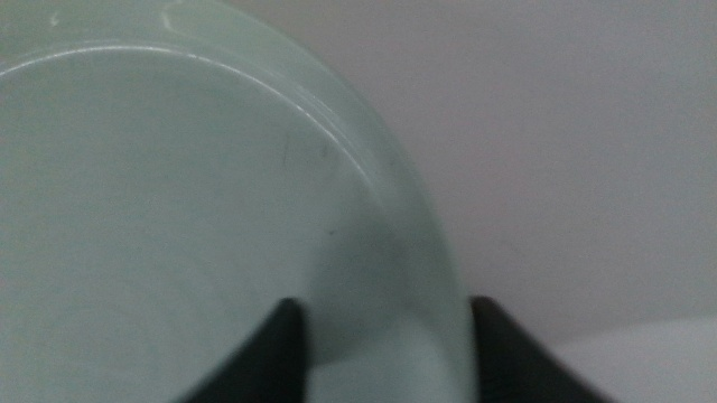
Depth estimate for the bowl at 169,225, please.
Somewhere near 12.7cm.
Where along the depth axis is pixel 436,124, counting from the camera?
It's 12.9cm away.
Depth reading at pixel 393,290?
Close to 12.1cm.
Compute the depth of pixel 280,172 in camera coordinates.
The depth is 12.5cm.
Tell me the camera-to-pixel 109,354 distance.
12.6cm from the camera.
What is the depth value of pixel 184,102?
It's roughly 12.8cm from the lens.
